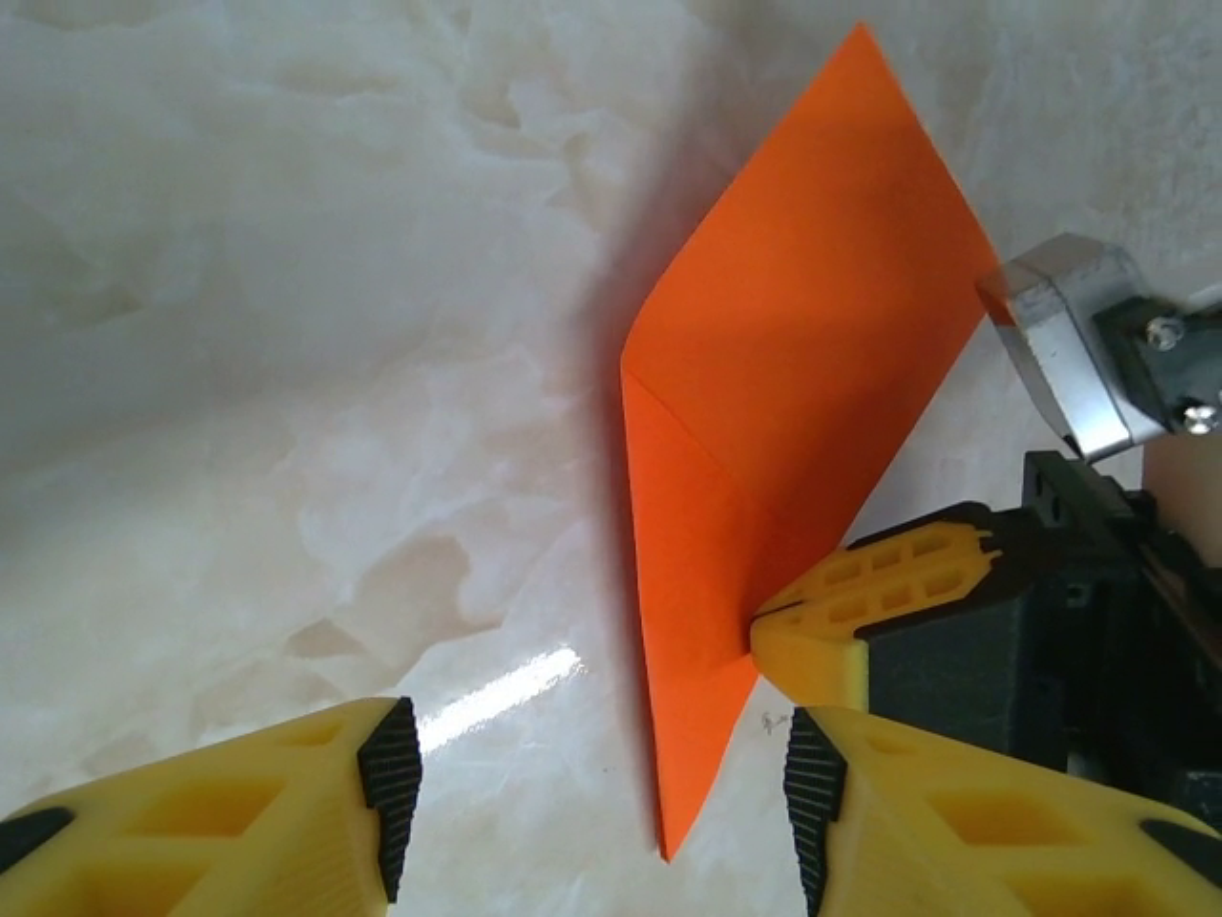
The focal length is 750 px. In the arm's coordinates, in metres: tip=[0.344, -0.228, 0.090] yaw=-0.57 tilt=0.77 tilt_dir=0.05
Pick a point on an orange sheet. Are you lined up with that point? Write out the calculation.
Orange sheet: pixel (804, 325)
Where the gripper would land if lowered vertically: (374, 622)
Error right in the image ≈ 0.123 m
Error up in the image ≈ 0.071 m
Image right, in the arm's axes = (cos(yaw), sin(yaw)) = (cos(-0.57), sin(-0.57)) = (0.842, -0.540)
Image up, in the arm's axes = (-sin(yaw), cos(yaw)) = (0.540, 0.842)
Move = error right × image right + error up × image up = 0.123 × (0.842, -0.540) + 0.071 × (0.540, 0.842) = (0.142, -0.007) m
Target = tip + move = (0.344, -0.228) + (0.142, -0.007) = (0.486, -0.235) m
Distance to move = √(0.142² + (-0.007)²) = 0.142 m
Lined up (within 0.02 m)? 0.142 ≥ 0.02, so no
